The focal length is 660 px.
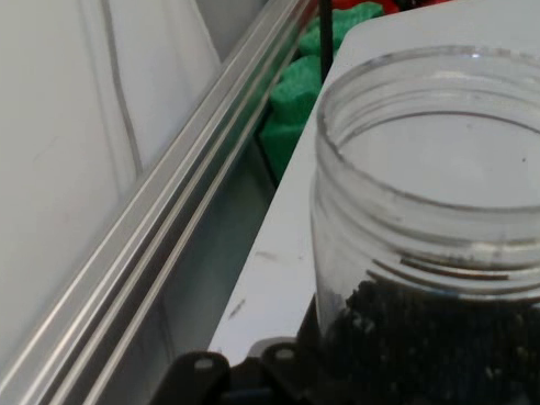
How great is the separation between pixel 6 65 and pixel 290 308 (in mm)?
358

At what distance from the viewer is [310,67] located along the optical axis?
0.906 m

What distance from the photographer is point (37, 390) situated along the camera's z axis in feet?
1.633

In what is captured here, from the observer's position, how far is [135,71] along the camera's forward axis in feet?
2.566

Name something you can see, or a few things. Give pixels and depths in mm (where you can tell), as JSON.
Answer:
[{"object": "metal rail", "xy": [156, 261], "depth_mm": 635}, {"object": "jar", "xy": [465, 228]}, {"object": "black linkage", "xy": [279, 404]}]

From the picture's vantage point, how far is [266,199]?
3.441 feet

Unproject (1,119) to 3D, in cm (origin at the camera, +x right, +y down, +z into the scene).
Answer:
(-23.7, -7.4, 60.5)

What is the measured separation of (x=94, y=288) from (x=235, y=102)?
12.91 inches

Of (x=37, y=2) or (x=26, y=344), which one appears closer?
(x=26, y=344)

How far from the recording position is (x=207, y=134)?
758 millimetres

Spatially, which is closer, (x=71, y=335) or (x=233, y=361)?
(x=233, y=361)

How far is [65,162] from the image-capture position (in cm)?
66.9

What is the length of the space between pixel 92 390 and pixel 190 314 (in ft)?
0.908

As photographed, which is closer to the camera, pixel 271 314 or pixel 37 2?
pixel 271 314

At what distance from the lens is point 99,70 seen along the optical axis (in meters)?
0.729

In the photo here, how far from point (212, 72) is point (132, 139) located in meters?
0.222

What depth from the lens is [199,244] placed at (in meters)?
0.853

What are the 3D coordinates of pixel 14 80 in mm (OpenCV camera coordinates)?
(-232, -111, 623)
